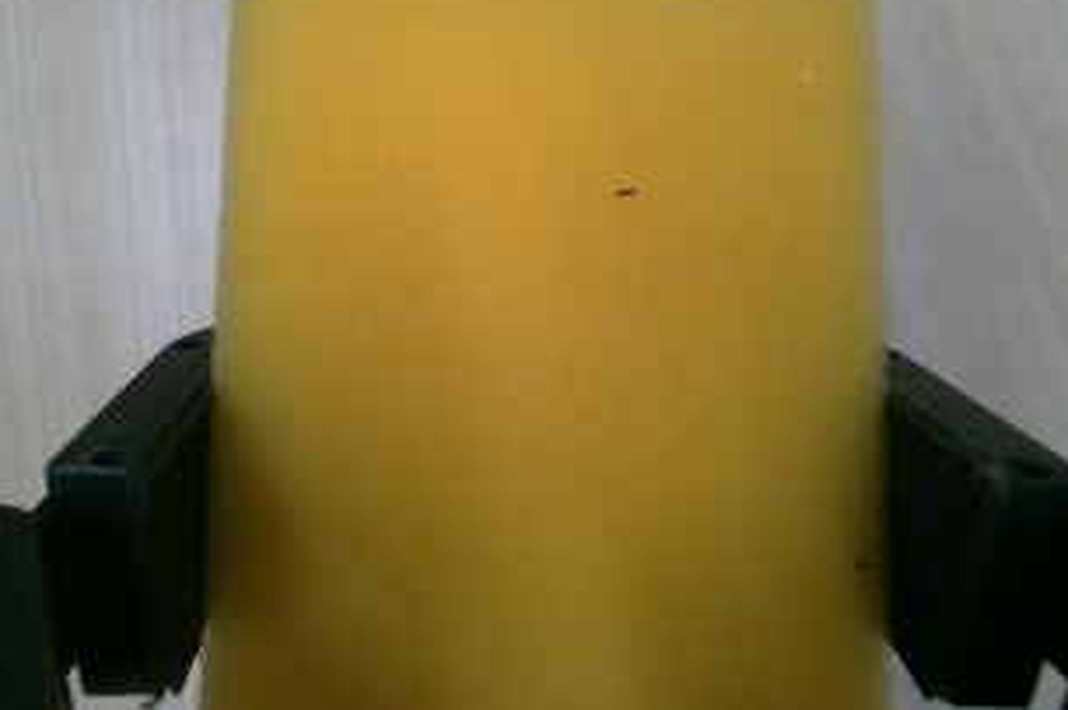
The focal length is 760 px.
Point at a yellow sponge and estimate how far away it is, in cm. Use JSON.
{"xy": [548, 442], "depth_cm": 7.3}
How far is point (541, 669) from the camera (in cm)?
7.3
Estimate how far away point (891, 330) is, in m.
0.126
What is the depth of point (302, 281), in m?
0.075
